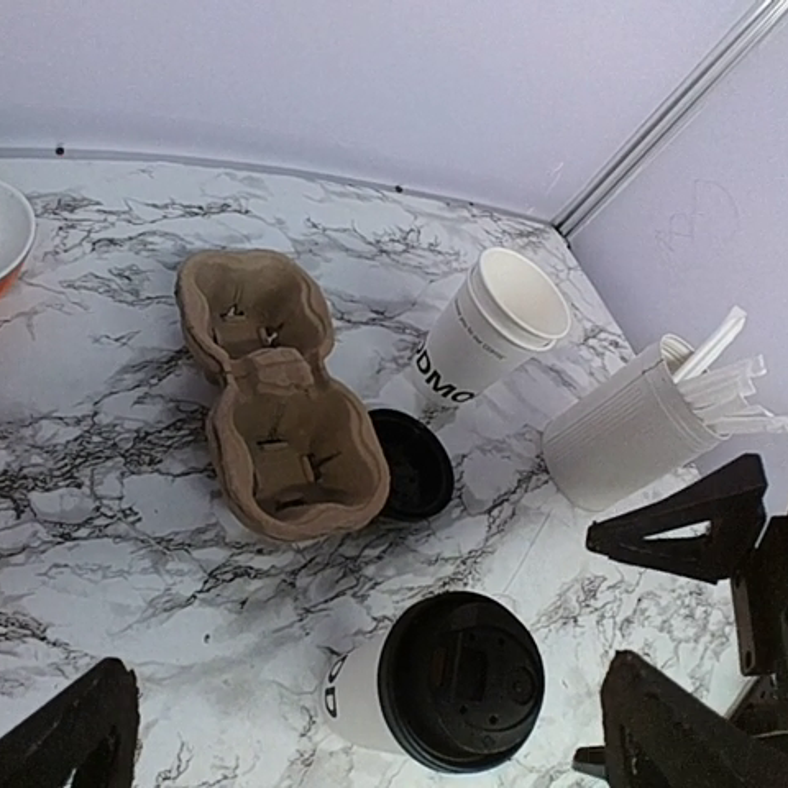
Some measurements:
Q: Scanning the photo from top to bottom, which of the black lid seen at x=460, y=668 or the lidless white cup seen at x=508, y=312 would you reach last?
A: The black lid.
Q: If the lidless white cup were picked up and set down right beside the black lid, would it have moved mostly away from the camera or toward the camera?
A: Toward the camera.
